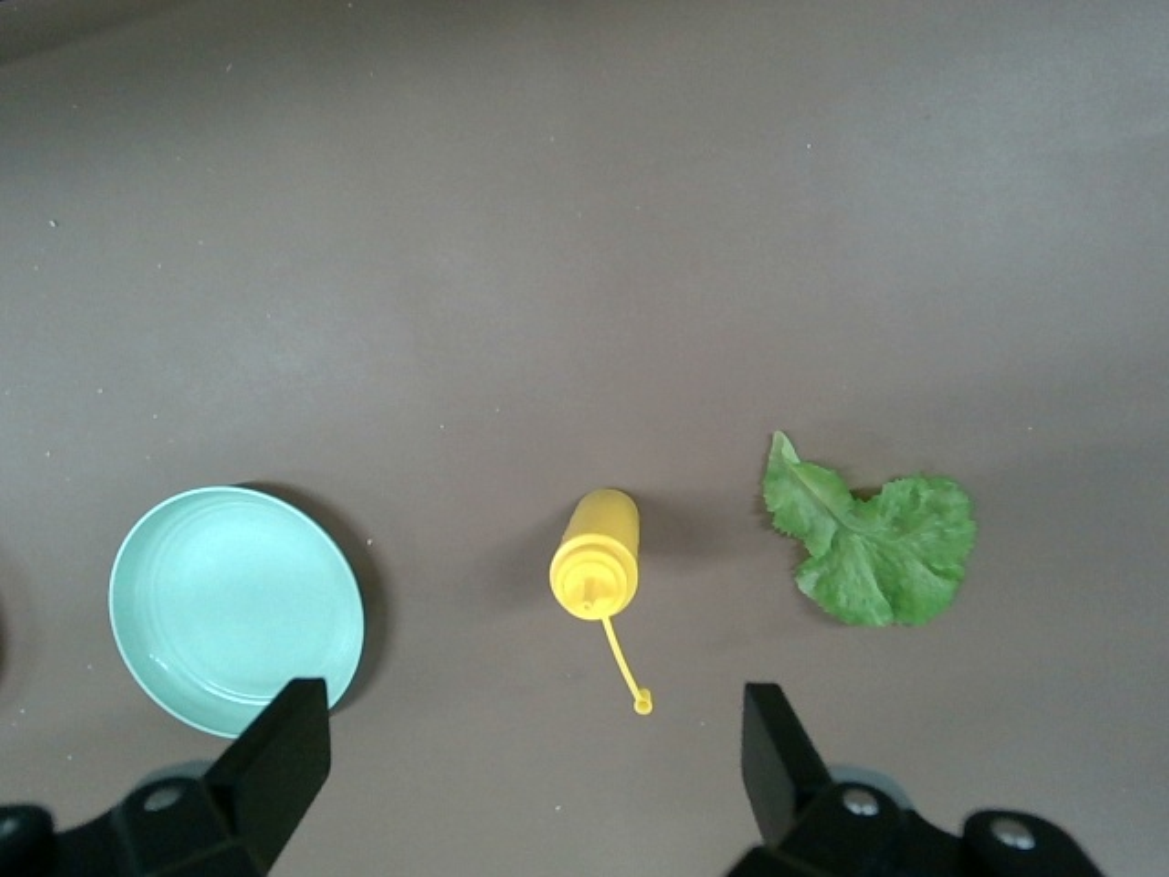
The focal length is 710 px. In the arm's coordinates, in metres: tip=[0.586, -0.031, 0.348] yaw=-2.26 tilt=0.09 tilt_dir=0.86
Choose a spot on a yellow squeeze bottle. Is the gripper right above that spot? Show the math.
Yellow squeeze bottle: pixel (594, 565)
Where the gripper would land: (615, 469)
Gap right in the image: about -0.003 m
Gap up in the image: about -0.027 m
Image right, in the arm's axes = (cos(yaw), sin(yaw)) = (cos(-2.26), sin(-2.26)) = (-0.636, -0.772)
Image up, in the arm's axes = (-sin(yaw), cos(yaw)) = (0.772, -0.636)
Move = gap right * image right + gap up * image up = -0.003 * (-0.636, -0.772) + (-0.027) * (0.772, -0.636) = (-0.019, 0.019) m
Goal = tip + move = (0.586, -0.031) + (-0.019, 0.019) = (0.567, -0.012) m
Distance to move = sqrt((-0.019)^2 + 0.019^2) = 0.027 m
Lined up (within 0.02 m)? 0.027 >= 0.02, so no
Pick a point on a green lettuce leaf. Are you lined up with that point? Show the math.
Green lettuce leaf: pixel (886, 556)
Where the gripper would land: (615, 469)
Gap right in the image: about 0.191 m
Gap up in the image: about -0.060 m
Image right, in the arm's axes = (cos(yaw), sin(yaw)) = (cos(-2.26), sin(-2.26)) = (-0.636, -0.772)
Image up, in the arm's axes = (-sin(yaw), cos(yaw)) = (0.772, -0.636)
Move = gap right * image right + gap up * image up = 0.191 * (-0.636, -0.772) + (-0.060) * (0.772, -0.636) = (-0.168, -0.109) m
Goal = tip + move = (0.586, -0.031) + (-0.168, -0.109) = (0.418, -0.140) m
Distance to move = sqrt((-0.168)^2 + (-0.109)^2) = 0.200 m
Lined up (within 0.02 m)? 0.200 >= 0.02, so no
